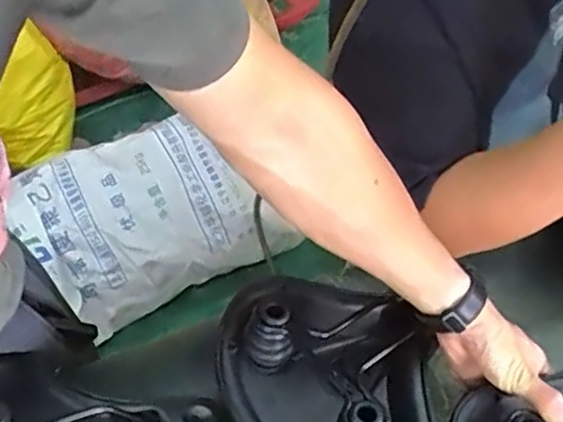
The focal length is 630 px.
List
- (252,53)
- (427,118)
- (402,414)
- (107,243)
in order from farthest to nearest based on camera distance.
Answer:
(107,243) → (427,118) → (402,414) → (252,53)

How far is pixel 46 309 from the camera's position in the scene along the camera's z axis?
60.7 centimetres

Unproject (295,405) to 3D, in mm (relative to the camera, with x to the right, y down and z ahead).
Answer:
(13, 181, 586)

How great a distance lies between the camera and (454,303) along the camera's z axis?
524mm

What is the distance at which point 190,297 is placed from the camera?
1492mm

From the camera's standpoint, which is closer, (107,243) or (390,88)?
(390,88)

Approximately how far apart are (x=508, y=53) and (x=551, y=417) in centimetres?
32.9

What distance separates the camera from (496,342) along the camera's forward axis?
0.521 metres

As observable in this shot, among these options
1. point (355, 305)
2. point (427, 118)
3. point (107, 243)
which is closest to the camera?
point (355, 305)

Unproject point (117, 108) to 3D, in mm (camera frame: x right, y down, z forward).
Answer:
(-485, -305, 1900)

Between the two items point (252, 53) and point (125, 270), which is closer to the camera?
point (252, 53)

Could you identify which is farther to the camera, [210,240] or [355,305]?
[210,240]

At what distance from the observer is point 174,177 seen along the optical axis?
4.782 feet

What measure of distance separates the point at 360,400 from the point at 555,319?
0.324 metres

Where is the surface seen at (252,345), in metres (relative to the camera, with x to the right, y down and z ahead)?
(-0.026, 0.122, 0.575)

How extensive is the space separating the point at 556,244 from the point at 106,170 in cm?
102.1

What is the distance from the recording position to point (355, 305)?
2.033 feet

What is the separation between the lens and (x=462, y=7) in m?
0.572

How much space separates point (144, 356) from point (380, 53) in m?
0.433

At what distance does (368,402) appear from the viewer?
1.684ft

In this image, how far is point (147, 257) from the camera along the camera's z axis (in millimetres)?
1432

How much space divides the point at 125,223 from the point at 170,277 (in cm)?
15.9

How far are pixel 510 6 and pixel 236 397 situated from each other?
0.437 meters
